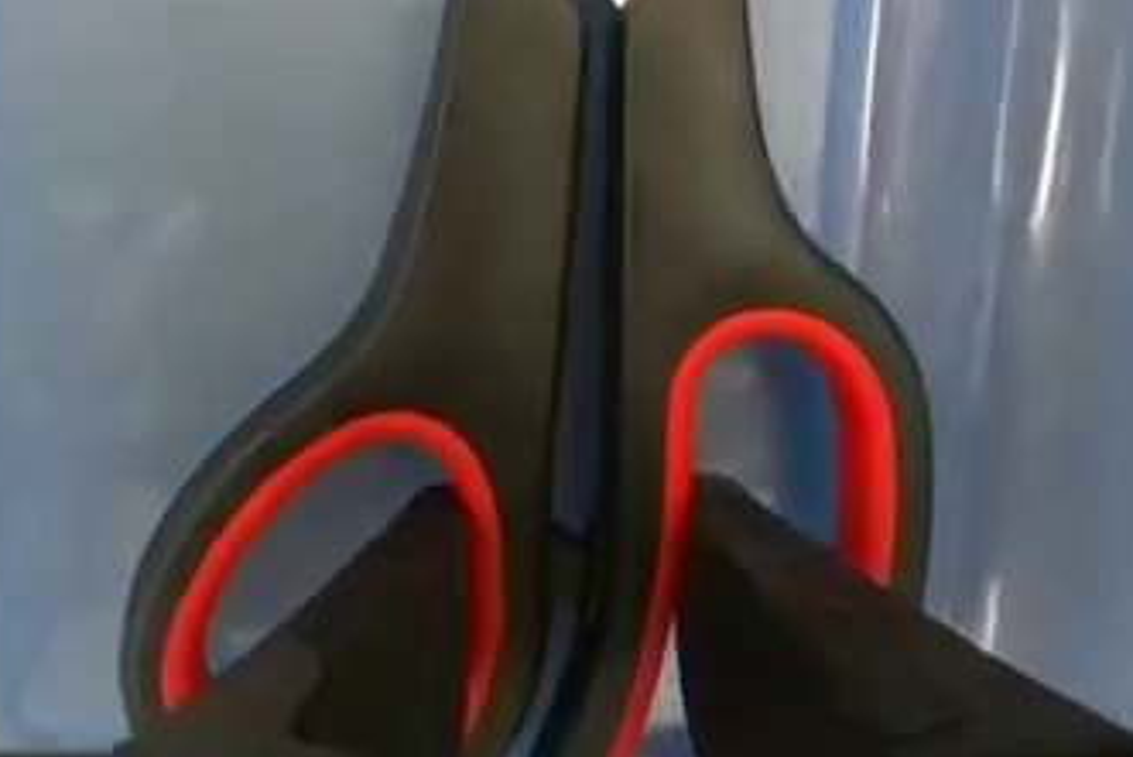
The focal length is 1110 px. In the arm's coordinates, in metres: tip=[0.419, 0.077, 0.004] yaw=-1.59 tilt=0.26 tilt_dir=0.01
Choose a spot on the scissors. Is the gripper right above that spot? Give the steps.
Scissors: pixel (542, 460)
Where the gripper would land: (561, 530)
Error right in the image ≈ -0.003 m
Error up in the image ≈ 0.009 m
Image right, in the arm's axes = (cos(yaw), sin(yaw)) = (cos(-1.59), sin(-1.59)) = (-0.019, -1.000)
Image up, in the arm's axes = (-sin(yaw), cos(yaw)) = (1.000, -0.019)
Move = error right * image right + error up * image up = -0.003 * (-0.019, -1.000) + 0.009 * (1.000, -0.019) = (0.009, 0.003) m
Target = tip + move = (0.419, 0.077) + (0.009, 0.003) = (0.428, 0.080) m
Distance to move = sqrt(0.009^2 + 0.003^2) = 0.009 m
Lined up (within 0.02 m)? 0.009 < 0.02, so yes
